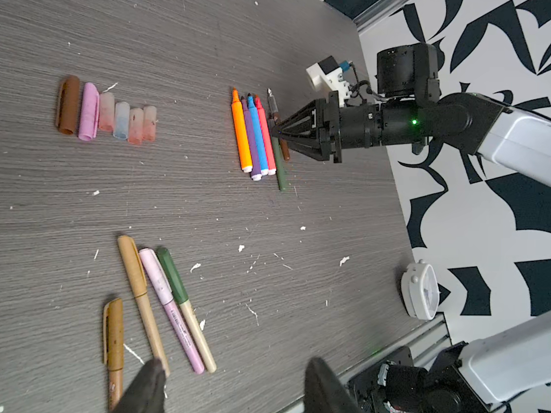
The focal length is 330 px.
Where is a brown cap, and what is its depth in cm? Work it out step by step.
Location: (68, 121)
Edges: (67, 134), (71, 75)
Apparent size = sqrt((71 - 67)^2 + (134 - 75)^2) = 59 px
True size: about 6.0 cm
Distance = focal length * true size / apparent size = 330 * 6.0 / 59 = 33.6 cm
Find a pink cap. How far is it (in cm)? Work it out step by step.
Location: (90, 94)
Edges: (86, 141), (93, 84)
Apparent size = sqrt((93 - 86)^2 + (141 - 84)^2) = 57 px
True size: about 6.0 cm
Distance = focal length * true size / apparent size = 330 * 6.0 / 57 = 34.7 cm
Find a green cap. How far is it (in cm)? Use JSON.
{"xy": [163, 252], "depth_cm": 35.5}
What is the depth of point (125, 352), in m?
0.315
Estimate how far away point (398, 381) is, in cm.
51.5
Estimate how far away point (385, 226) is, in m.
0.705
